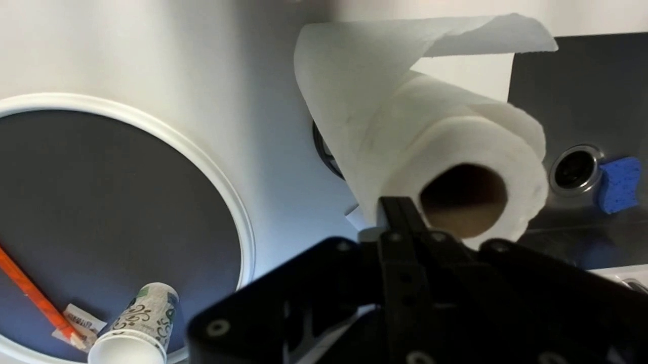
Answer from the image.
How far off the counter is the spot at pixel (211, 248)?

Its height is 0.6 inches.

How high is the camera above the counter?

It's 19.7 inches up.

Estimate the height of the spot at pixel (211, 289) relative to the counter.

It's 0.7 inches up.

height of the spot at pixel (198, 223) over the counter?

Its height is 0.6 inches.

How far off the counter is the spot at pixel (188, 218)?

It's 0.6 inches up.

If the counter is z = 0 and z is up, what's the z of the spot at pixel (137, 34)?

It's 0.0 inches up.

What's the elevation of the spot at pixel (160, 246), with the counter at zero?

It's 0.6 inches up.

